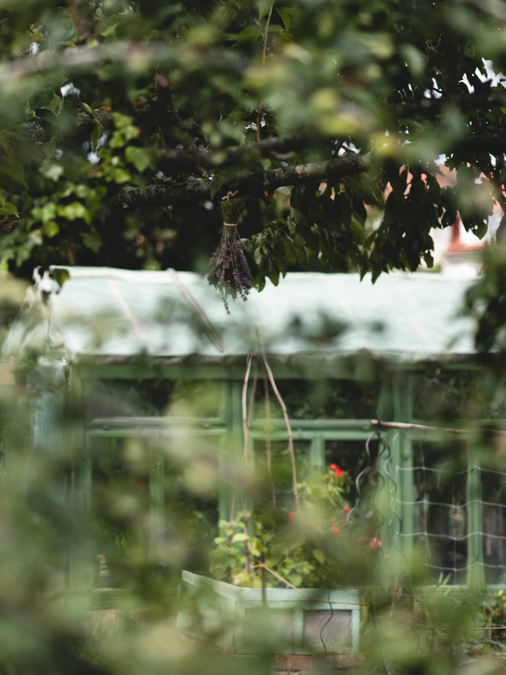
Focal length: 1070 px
**Question:** Give me the range from the camera to the tree branch seen at (241, 183). Reply in plain English.
**Answer:** 2.70 m.

**Question:** In this picture, how far from the camera is the hanging lavender bundle seen at (230, 255)? Reply in plain English.
**Answer:** I'd estimate 3.41 m.

**Question:** From the camera's point of view, is the surface at (237, 326) or the surface at (306, 200) farther away? Reply in plain English.
**Answer:** The surface at (306, 200), by depth.

**Question:** What is the distance between the camera and the surface at (362, 2)? Reply in plain English.
**Answer:** It's 1.77 m away.

**Question:** Estimate the distance between the camera and the surface at (322, 113). Reply in plain English.
**Answer:** Looks like 1.62 m.

